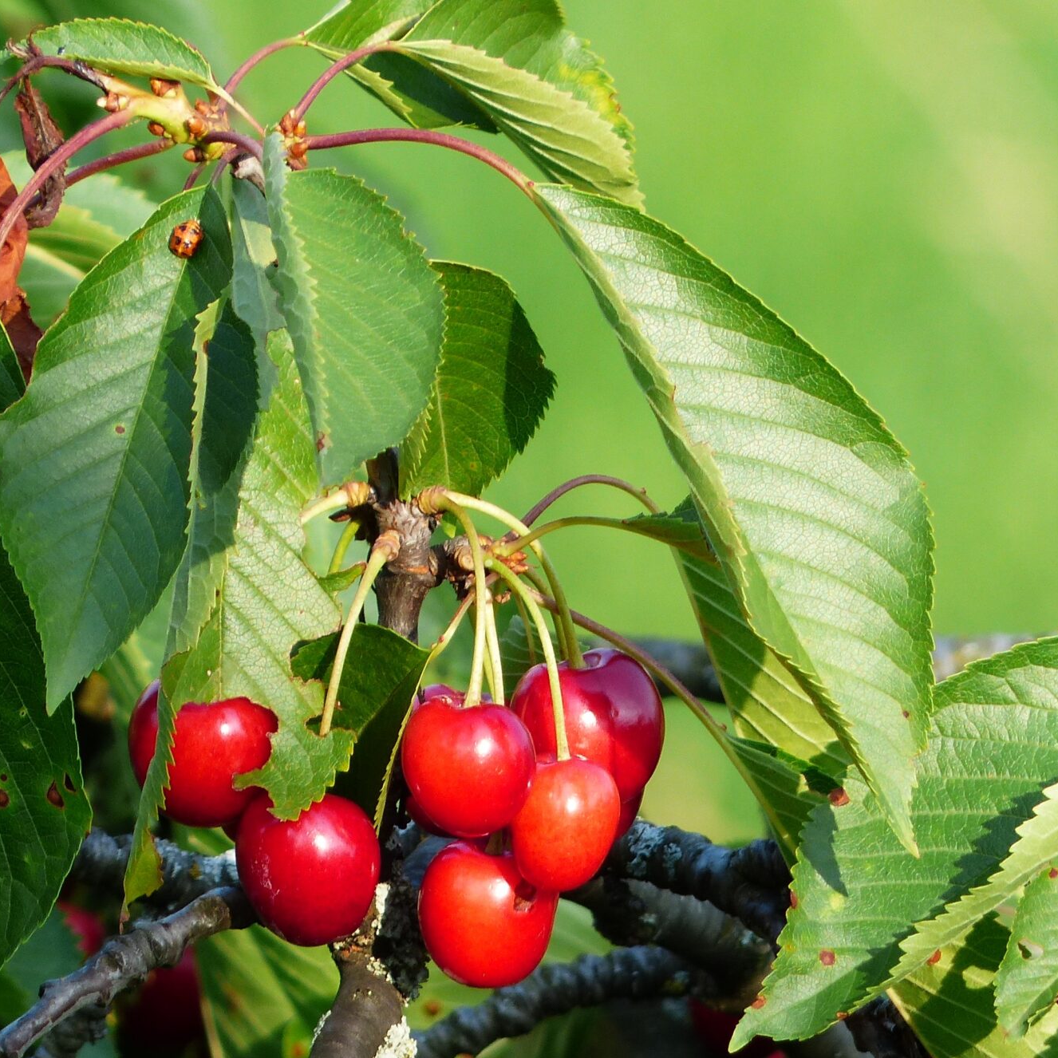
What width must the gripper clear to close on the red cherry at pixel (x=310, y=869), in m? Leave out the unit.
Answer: 0.022
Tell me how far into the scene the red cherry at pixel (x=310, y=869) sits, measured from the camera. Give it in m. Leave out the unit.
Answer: 0.364
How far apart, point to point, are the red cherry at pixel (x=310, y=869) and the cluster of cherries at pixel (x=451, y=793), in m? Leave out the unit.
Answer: 0.022
